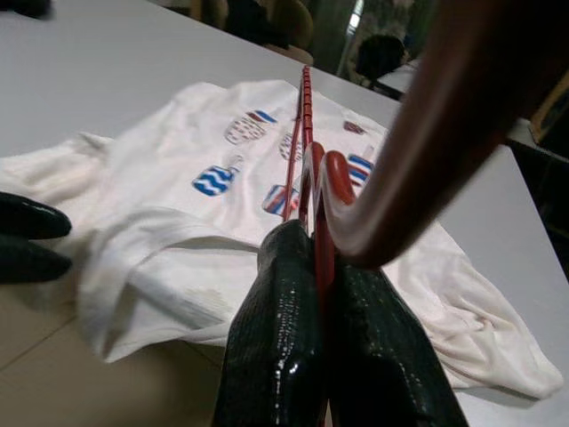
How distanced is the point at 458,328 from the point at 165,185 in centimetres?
28.0

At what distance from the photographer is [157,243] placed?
0.276 metres

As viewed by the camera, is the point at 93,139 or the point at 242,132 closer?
the point at 93,139

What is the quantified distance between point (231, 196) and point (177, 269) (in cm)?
10.7

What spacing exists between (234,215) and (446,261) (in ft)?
0.671

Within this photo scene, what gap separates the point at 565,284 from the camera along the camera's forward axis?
39.5 centimetres

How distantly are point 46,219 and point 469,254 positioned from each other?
38.6cm

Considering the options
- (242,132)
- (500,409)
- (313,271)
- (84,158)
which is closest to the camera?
(313,271)

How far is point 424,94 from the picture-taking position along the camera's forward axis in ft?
0.170

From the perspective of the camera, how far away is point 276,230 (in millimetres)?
84

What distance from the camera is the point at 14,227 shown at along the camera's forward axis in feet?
0.684

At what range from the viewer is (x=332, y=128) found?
1.673 feet

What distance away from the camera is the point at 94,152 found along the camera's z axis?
0.357m

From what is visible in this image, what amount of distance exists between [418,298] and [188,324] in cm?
18.9

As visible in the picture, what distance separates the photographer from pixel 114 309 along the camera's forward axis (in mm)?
267

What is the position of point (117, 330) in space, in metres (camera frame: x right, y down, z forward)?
(-0.126, 0.092, 0.275)

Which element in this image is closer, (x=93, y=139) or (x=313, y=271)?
(x=313, y=271)

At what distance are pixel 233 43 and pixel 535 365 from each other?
81.0 cm

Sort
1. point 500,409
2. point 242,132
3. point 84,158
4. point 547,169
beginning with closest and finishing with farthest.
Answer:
point 500,409 < point 84,158 < point 242,132 < point 547,169

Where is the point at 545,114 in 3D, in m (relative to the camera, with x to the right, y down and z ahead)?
(0.646, -0.235, 0.883)

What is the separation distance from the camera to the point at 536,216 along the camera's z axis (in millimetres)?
514

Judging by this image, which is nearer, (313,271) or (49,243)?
(313,271)

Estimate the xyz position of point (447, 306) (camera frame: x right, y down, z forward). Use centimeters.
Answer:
(14.0, 8.2, 30.6)
